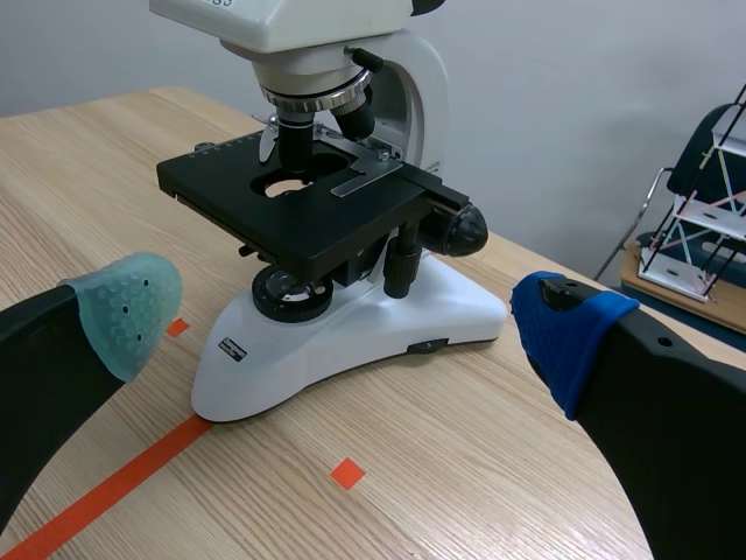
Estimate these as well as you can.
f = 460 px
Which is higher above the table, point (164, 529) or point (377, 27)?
Point (377, 27)
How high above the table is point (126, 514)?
0.0 centimeters
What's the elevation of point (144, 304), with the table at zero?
26.4 centimeters
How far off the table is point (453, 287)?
5.7 centimeters
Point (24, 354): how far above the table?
27.5 centimeters
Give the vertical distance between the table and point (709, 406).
29.0 centimeters
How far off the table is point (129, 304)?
26.7 centimeters
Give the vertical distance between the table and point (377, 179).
19.0 centimeters
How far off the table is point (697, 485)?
27.8 centimeters
